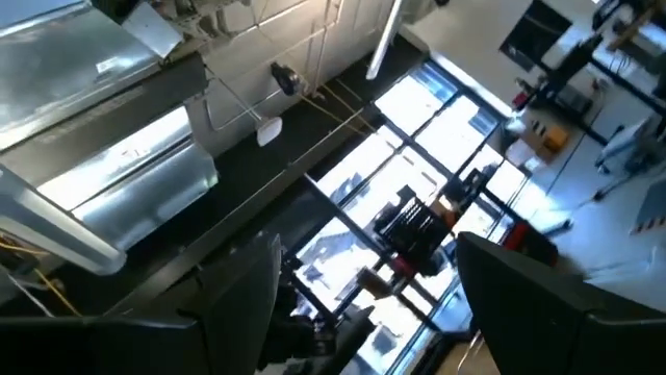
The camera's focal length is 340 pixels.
From where the picture was taken, the spot at pixel (155, 139) is about 2.64 metres away.
The spot at pixel (358, 23) appears at a camera distance of 3.78 metres.
Of the spot at pixel (270, 64) and the spot at pixel (63, 231), the more remote from the camera is the spot at pixel (270, 64).
The image puts the spot at pixel (204, 205) at a depth of 3.33 metres.
The distance from the camera to the spot at pixel (312, 218) is 3.53 metres.
